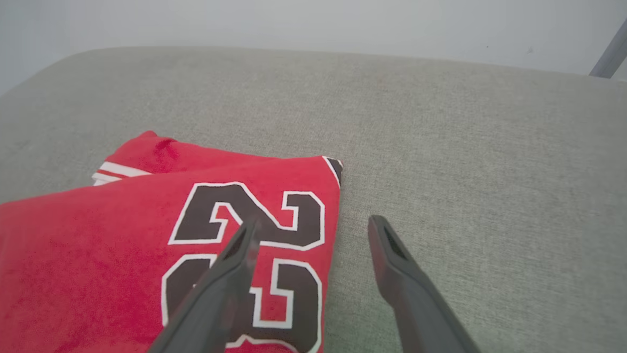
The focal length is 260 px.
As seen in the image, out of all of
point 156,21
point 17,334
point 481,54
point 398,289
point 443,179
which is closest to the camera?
point 398,289

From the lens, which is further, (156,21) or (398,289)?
(156,21)

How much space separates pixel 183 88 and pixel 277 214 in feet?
0.846

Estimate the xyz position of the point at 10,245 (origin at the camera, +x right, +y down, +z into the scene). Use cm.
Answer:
(-17.6, 4.0, 14.3)

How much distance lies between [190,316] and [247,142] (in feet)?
0.643

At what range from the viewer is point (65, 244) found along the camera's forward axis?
0.144m

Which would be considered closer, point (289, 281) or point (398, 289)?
point (398, 289)

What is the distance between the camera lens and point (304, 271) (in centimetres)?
13.7

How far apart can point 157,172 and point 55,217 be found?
0.219ft

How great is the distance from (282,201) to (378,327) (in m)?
0.089

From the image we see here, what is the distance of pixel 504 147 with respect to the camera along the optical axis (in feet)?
0.710

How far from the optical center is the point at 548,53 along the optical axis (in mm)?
437

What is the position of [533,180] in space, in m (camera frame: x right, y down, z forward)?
(0.160, 0.003, 0.194)

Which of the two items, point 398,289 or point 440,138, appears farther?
point 440,138

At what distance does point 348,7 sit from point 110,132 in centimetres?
42.9

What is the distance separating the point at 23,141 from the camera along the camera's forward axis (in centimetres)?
30.4

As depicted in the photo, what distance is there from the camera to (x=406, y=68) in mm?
324

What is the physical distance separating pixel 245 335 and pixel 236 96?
9.78 inches

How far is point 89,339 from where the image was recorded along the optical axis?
0.118 m

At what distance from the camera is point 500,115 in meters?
0.245

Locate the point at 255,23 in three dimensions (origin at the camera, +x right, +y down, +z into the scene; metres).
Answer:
(-0.121, -0.317, 0.548)

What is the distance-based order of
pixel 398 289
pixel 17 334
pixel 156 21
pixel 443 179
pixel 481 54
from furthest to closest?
pixel 156 21, pixel 481 54, pixel 443 179, pixel 17 334, pixel 398 289

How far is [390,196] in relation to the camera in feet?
0.638
